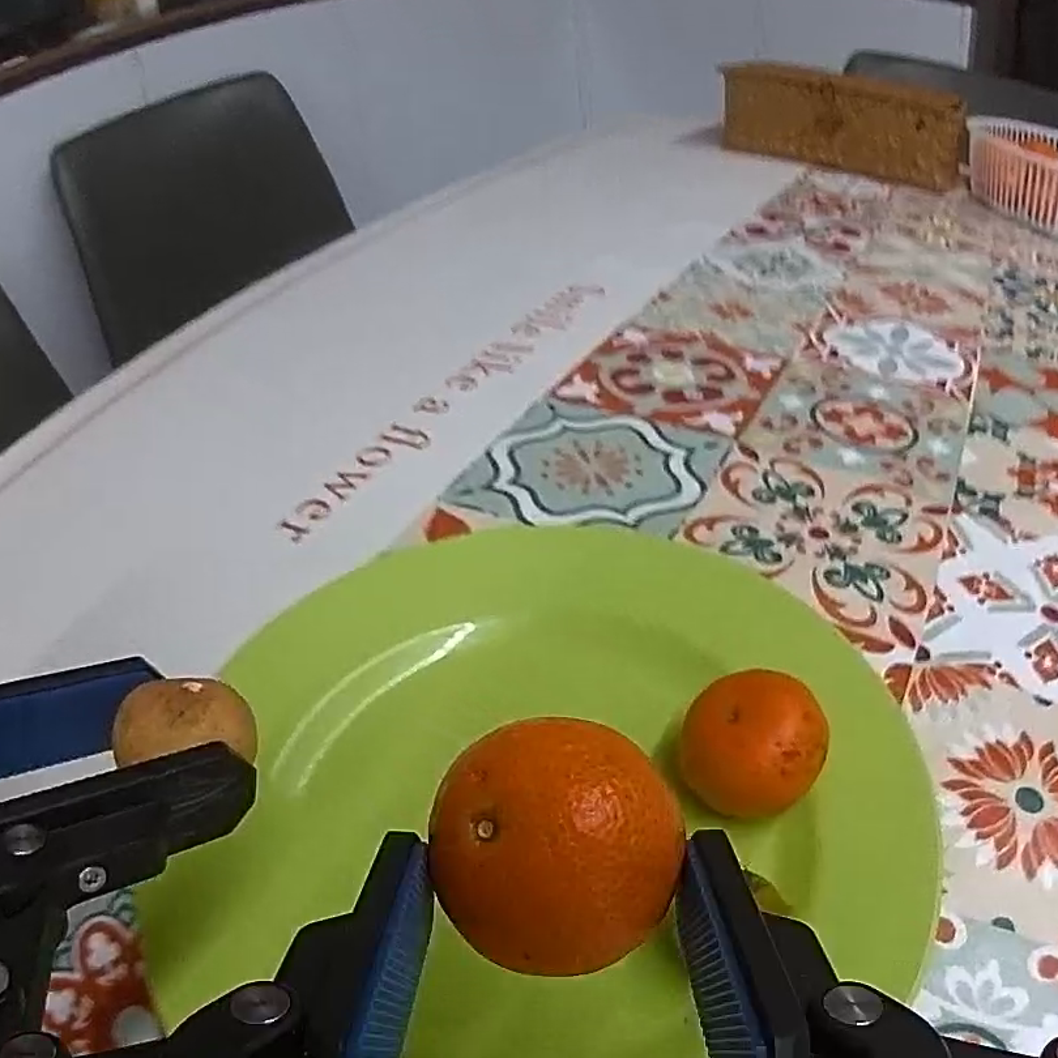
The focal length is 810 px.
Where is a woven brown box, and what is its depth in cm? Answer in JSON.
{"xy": [844, 115], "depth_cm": 65.6}
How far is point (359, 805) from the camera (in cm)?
22.7
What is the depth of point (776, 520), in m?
0.312
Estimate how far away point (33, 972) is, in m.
0.079
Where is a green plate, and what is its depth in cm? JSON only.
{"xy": [544, 625], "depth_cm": 26.4}
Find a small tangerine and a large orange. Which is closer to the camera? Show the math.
Small tangerine: pixel (755, 742), depth ~ 19.7 cm
Large orange: pixel (559, 866), depth ~ 10.7 cm
Depths: 10.7 < 19.7
Closer to the camera: large orange
